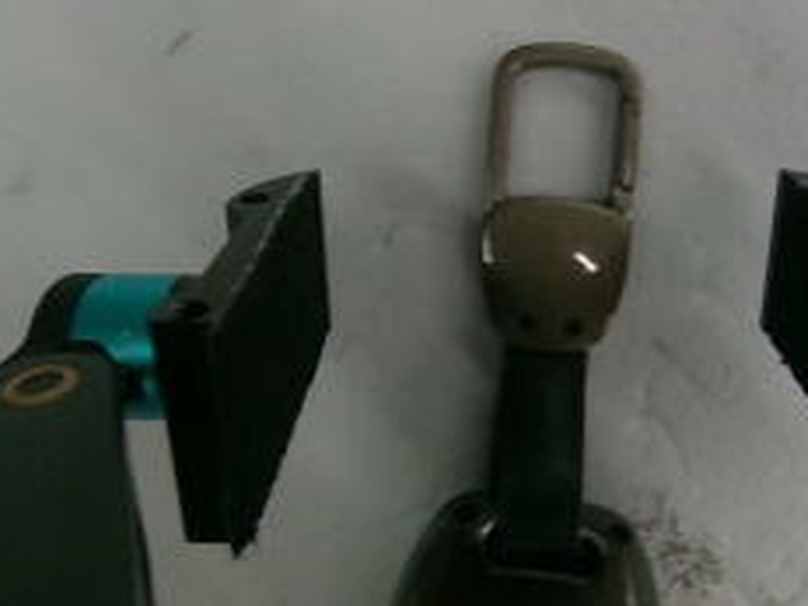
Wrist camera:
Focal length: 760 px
Need to know how long the dark strap located at (543, 380) is before moving on. Answer in centimetres.
2.7

Width of the dark strap located at (543, 380) please. Answer in centimetres.
1.2

depth of the dark strap located at (543, 380)
Answer in centimetres.
10.5

